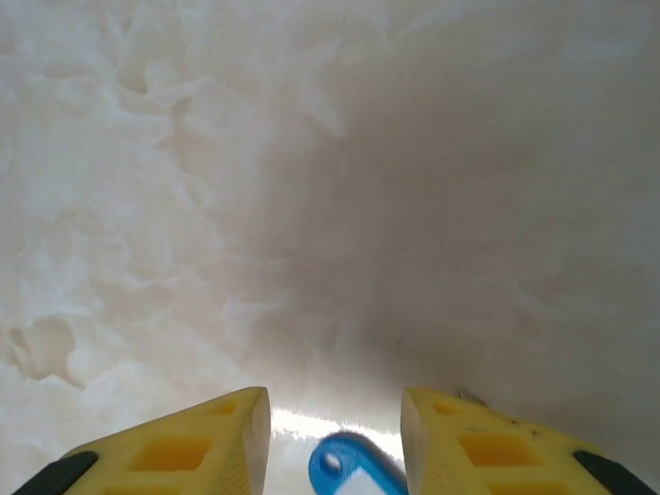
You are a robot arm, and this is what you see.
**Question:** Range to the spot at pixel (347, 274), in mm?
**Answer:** approx. 111 mm

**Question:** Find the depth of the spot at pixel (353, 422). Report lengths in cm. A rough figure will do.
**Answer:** approx. 11 cm

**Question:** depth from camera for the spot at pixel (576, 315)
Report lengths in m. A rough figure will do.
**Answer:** approx. 0.09 m

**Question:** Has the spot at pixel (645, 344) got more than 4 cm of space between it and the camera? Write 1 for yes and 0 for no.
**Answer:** 1

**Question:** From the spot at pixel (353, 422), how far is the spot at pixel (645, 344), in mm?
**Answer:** approx. 71 mm

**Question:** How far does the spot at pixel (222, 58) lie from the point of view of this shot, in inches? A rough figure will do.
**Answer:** approx. 5 in

